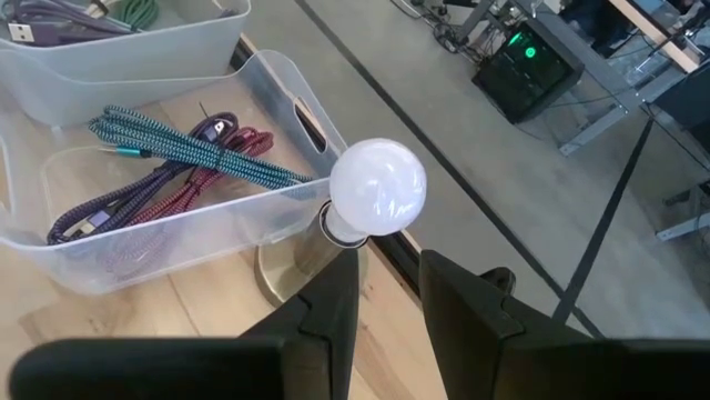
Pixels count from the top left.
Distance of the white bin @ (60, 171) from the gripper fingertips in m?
Roughly 0.277 metres
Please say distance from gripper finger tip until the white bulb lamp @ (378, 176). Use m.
Roughly 0.099 metres
